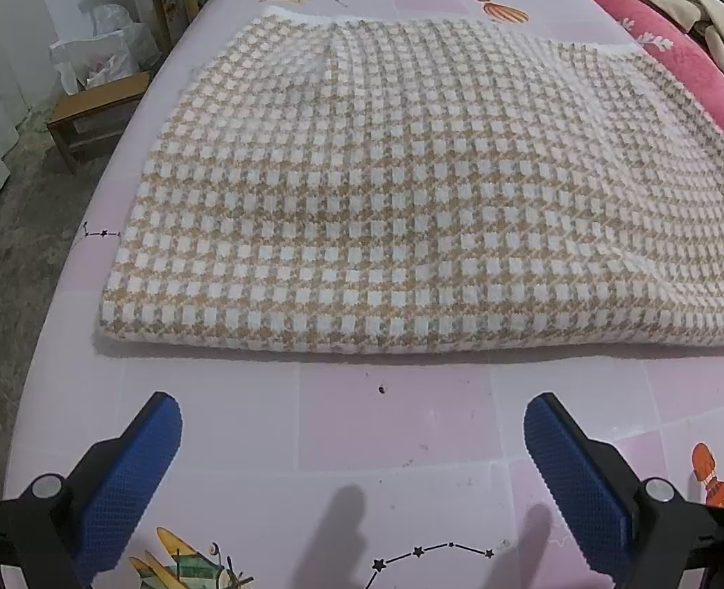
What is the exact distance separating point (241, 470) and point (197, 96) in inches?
9.41

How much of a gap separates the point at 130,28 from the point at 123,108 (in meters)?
0.51

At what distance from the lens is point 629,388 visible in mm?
202

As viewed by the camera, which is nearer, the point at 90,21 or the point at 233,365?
the point at 233,365

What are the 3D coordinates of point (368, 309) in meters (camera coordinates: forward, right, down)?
(0.203, 0.003, 0.007)

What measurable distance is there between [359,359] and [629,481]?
15.4 cm

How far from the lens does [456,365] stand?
21.3 cm

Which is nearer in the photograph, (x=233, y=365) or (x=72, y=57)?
(x=233, y=365)

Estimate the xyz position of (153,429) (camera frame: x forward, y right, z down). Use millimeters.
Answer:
(96, -53, 35)

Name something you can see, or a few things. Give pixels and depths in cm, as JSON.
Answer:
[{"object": "pink table", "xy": [397, 440], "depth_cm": 19.4}]

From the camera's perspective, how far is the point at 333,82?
0.26m

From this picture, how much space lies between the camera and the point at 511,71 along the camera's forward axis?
241 millimetres

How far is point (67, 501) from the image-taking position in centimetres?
6.2

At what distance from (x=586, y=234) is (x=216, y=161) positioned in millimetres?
215

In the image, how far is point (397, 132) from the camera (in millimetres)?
232

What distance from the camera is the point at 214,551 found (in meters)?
0.16

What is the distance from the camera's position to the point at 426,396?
0.20 metres

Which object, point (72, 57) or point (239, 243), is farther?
point (72, 57)
